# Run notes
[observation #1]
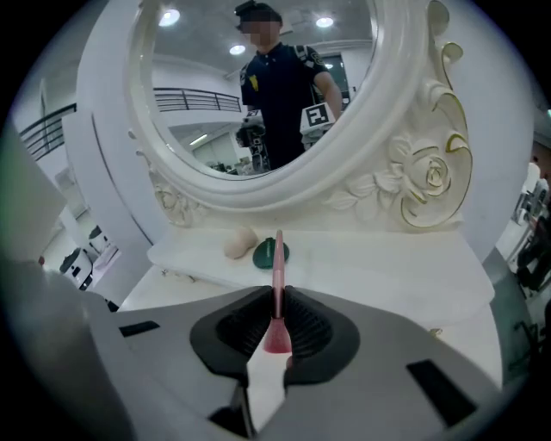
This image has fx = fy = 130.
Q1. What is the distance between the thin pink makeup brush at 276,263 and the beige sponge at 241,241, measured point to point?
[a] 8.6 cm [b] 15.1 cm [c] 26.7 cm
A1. [a]

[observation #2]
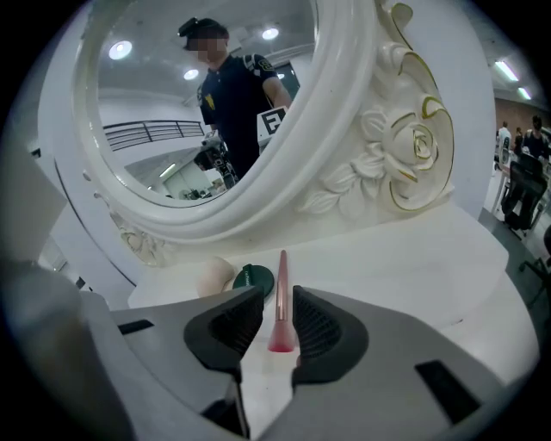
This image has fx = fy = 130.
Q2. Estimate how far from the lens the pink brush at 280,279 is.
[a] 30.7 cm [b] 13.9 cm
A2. [b]

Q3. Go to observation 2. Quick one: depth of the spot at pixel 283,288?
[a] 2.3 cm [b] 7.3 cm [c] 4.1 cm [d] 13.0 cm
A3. [d]

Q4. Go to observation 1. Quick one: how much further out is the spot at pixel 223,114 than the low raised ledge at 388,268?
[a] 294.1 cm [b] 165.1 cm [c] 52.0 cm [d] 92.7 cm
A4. [a]

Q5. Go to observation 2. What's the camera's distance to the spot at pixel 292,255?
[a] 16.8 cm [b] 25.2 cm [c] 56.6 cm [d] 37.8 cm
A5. [a]

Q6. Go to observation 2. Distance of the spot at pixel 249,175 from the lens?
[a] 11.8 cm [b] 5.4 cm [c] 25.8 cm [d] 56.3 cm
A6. [a]

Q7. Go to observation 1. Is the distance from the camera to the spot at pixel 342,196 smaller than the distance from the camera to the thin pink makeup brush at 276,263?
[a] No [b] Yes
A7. [a]

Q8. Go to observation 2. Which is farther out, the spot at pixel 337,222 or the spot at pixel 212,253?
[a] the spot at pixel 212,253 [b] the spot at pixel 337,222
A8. [a]

